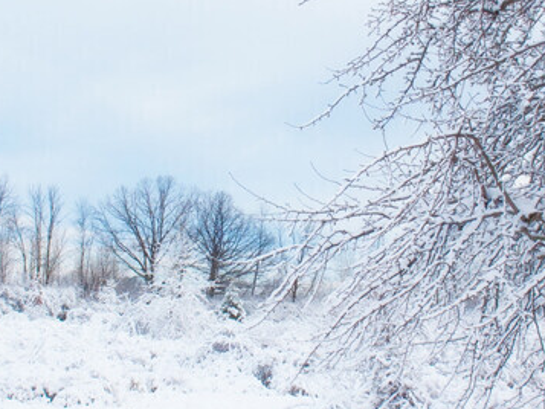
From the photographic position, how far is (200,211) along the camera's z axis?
39064 millimetres

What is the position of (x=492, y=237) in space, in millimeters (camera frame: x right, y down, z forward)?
(1319, 181, 3880)

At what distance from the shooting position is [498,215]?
3987 millimetres

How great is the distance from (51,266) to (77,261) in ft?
7.69

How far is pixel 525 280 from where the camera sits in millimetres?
4190

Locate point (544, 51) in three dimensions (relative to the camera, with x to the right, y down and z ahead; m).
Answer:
(1.69, -0.96, 3.87)

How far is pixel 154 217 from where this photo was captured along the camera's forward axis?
4722 cm

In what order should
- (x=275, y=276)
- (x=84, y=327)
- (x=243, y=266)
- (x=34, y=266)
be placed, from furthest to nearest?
(x=34, y=266) → (x=84, y=327) → (x=275, y=276) → (x=243, y=266)

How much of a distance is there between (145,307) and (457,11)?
72.0 feet

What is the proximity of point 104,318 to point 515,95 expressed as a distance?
2465 cm

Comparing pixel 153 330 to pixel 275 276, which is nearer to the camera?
pixel 275 276

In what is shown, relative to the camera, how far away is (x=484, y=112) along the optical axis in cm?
413

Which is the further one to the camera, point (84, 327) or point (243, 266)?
point (84, 327)

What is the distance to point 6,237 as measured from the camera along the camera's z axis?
2289 inches

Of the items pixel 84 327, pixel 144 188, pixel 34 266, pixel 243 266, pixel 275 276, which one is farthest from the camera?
pixel 34 266

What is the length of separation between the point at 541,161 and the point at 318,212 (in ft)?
5.46

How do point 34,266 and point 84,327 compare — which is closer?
point 84,327

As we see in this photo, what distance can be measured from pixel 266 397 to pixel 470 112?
482 inches

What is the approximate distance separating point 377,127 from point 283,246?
1.13 metres

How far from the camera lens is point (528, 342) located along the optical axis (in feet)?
17.3

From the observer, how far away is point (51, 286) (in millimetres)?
38770

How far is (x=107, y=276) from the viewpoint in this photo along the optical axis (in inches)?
1835

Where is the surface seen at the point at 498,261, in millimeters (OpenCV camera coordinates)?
(1335, 320, 3837)
